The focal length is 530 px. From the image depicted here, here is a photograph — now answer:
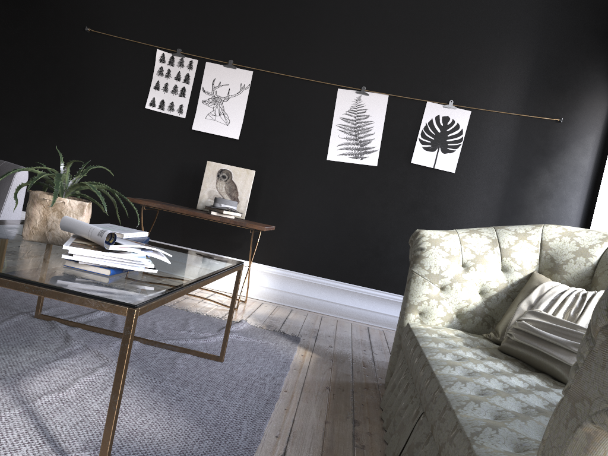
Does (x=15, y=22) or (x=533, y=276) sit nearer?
(x=533, y=276)

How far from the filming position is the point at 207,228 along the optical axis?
498 cm

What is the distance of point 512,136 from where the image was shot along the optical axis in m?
4.71

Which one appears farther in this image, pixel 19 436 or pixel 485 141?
pixel 485 141

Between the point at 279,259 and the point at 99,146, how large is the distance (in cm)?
204

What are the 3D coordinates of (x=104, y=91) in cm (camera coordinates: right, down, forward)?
(-190, -140, 502)

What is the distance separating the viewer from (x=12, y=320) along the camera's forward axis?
9.16ft

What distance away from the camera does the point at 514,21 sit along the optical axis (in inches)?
184

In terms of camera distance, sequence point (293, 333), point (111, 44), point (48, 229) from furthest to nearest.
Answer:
point (111, 44) → point (293, 333) → point (48, 229)

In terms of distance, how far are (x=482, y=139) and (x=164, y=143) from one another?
2934 mm

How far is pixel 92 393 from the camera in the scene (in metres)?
2.12

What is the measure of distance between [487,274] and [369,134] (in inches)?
88.4

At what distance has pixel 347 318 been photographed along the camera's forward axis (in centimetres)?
486

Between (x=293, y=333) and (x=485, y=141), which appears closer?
(x=293, y=333)

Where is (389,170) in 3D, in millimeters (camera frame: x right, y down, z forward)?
(779, -626, 4815)

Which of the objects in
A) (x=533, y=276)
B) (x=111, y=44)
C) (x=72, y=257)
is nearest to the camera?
(x=72, y=257)

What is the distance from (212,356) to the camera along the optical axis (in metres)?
2.86

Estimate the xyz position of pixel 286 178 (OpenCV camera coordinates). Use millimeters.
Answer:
(-163, -559, 4899)

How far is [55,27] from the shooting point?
16.5 feet

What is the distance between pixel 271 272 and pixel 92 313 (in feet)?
6.51

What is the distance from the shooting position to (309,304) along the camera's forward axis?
4.88 m

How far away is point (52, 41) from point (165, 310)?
3.08 meters

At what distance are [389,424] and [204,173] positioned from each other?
297cm
